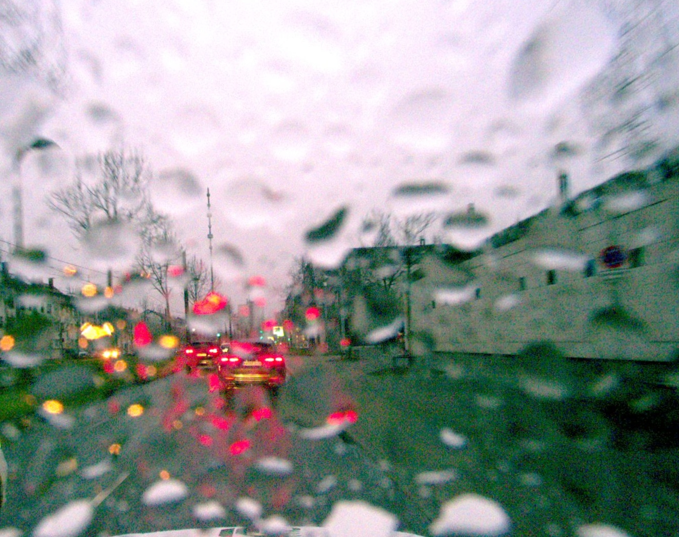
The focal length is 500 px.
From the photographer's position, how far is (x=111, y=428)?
787cm

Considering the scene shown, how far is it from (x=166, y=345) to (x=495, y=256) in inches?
789

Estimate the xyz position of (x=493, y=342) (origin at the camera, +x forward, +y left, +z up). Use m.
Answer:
(28.10, -7.88, -3.99)

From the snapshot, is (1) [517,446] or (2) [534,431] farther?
(2) [534,431]

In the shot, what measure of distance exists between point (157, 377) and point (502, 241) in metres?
18.9

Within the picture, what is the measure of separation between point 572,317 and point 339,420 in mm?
15394

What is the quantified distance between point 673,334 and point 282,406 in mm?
12129

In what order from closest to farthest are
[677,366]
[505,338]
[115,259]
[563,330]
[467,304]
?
1. [677,366]
2. [115,259]
3. [563,330]
4. [505,338]
5. [467,304]

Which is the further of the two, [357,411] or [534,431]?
[357,411]

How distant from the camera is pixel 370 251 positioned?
20.5 m

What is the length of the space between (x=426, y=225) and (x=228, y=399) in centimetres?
1109

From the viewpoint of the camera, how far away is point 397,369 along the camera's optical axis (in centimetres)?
1975

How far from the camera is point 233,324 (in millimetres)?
12711

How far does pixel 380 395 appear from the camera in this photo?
12.3m

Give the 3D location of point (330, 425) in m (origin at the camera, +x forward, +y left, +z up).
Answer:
(8.49, 0.19, -2.69)

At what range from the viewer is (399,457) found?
627 centimetres

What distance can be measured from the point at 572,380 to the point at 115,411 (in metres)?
11.4

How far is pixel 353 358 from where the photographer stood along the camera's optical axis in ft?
105

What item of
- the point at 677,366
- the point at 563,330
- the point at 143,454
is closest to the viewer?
the point at 143,454

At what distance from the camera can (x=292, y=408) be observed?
1252 cm

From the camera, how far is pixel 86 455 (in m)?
5.86

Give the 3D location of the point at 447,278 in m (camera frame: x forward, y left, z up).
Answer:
(34.50, -6.70, -0.79)

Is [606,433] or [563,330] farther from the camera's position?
[563,330]
